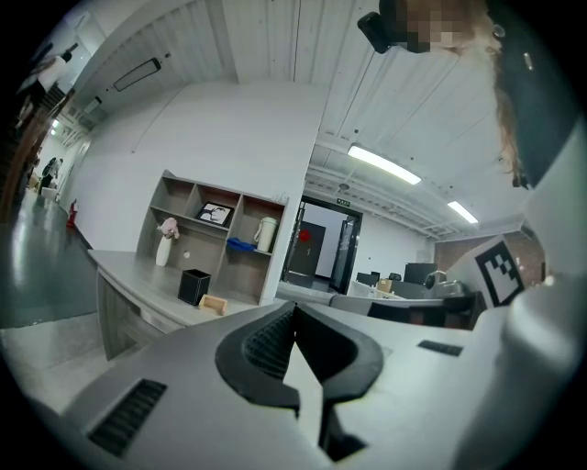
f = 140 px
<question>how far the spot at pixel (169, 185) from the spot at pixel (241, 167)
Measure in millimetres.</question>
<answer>542 millimetres or so.</answer>
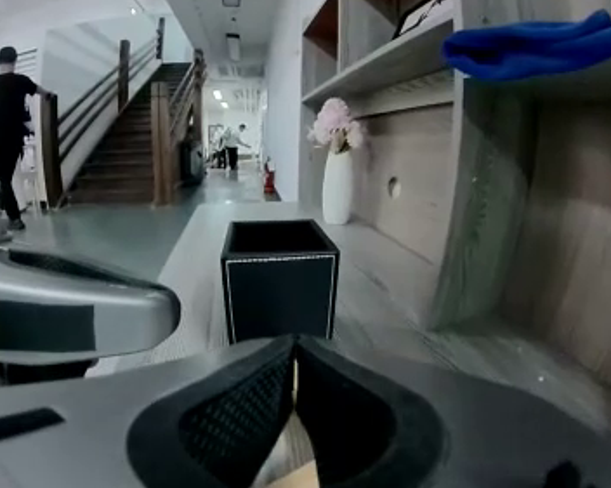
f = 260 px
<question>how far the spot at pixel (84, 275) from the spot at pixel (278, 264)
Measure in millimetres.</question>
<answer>121 millimetres or so.</answer>
